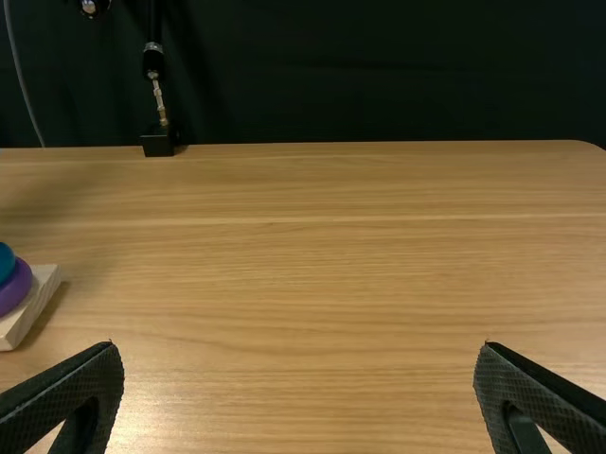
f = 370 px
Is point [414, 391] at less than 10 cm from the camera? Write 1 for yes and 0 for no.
0

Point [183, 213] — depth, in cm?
43.6 cm

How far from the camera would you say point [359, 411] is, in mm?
234 mm

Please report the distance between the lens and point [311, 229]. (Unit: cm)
40.4 cm

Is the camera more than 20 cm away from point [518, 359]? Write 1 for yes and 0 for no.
0

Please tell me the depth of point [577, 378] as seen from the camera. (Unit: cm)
24.9 cm

